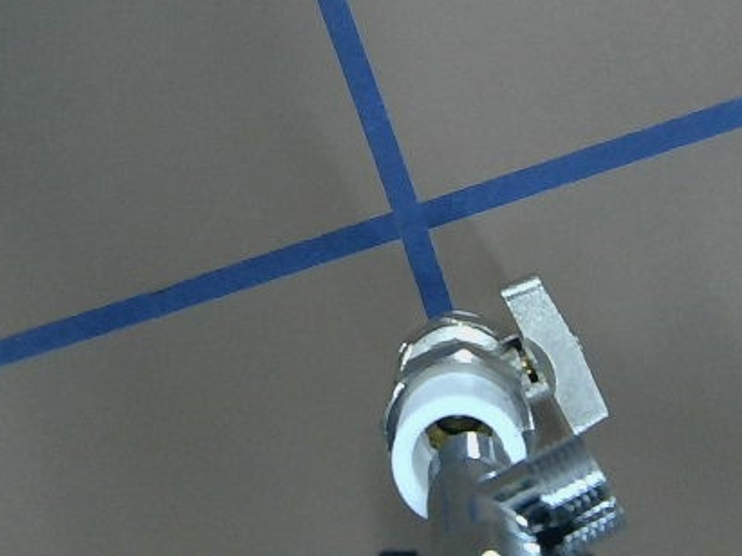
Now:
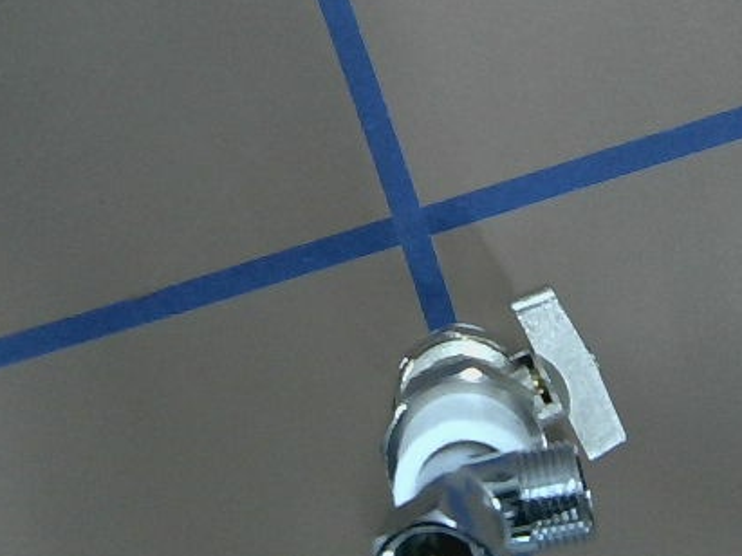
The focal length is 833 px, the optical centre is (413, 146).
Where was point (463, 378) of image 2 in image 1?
[456, 359]
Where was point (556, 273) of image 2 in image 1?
[544, 262]
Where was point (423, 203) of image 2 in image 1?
[420, 199]
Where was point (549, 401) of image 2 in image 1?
[536, 380]
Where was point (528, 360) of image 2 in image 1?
[516, 343]
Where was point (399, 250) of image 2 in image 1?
[399, 243]
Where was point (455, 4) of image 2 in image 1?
[449, 11]
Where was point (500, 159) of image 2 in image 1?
[493, 157]
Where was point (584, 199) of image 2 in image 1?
[571, 193]
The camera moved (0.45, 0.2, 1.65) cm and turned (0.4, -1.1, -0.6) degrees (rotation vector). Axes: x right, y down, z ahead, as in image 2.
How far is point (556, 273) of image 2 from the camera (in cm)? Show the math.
In image 1: (544, 262)
Lens distortion: small
Without the rotation = (544, 262) rotated by (-0.4, 1.1, 0.6) degrees = (559, 270)
Shift in x = 559 − 556 = 3 px, too small to triangulate
Depth ≈ 27.5 cm
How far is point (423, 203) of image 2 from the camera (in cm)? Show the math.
In image 1: (420, 199)
Lens distortion: small
Without the rotation = (420, 199) rotated by (-0.4, 1.1, 0.6) degrees = (435, 205)
Shift in x = 435 − 423 = 12 px
Pixels from centre = 435 − 413 = 22 px
Depth = (focal length × move right − pixels from centre × move ahead) / shift = (833 × 0.45 − 22 × 1.65) / 12 = (374.85 − 36.3) / 12 = 338.55 / 12 = 28.2 cm
